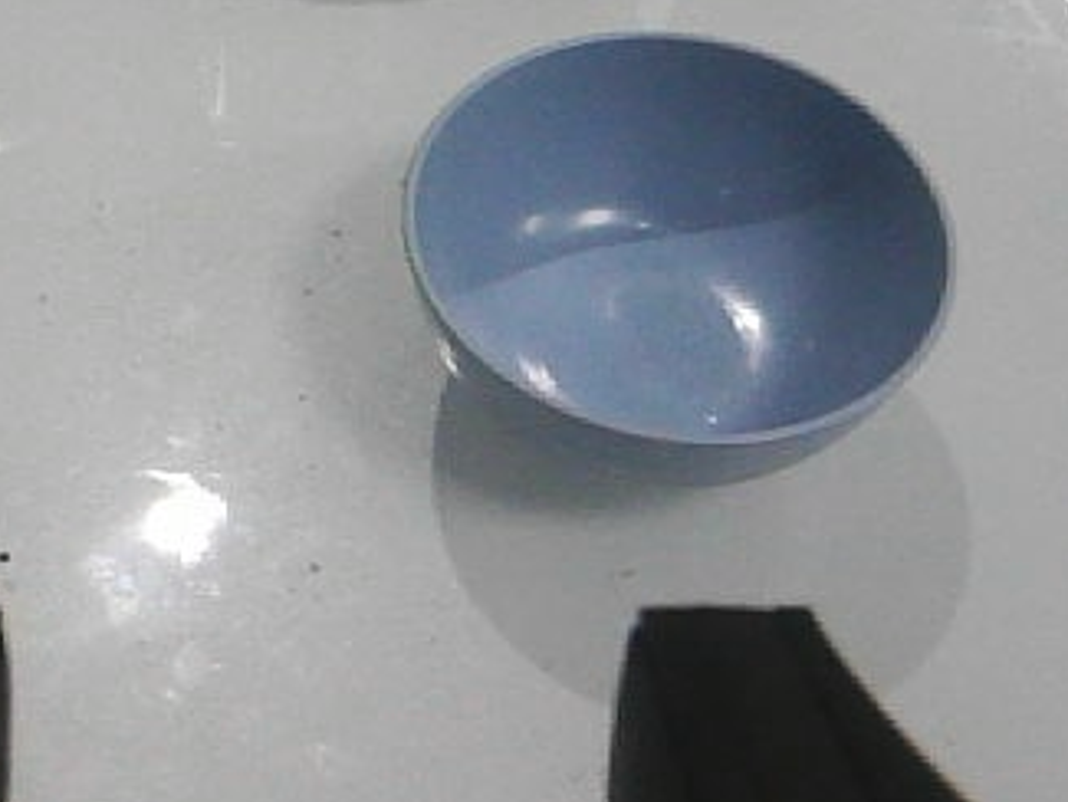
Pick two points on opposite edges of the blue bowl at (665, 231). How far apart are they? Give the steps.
True size ≈ 13.3 cm
Opposite edges: (434, 125), (920, 357)
Size in the image = √((920 − 434)² + (357 − 125)²) = 539 px
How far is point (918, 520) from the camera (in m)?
0.410
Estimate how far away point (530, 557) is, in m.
0.403
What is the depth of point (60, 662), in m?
0.386
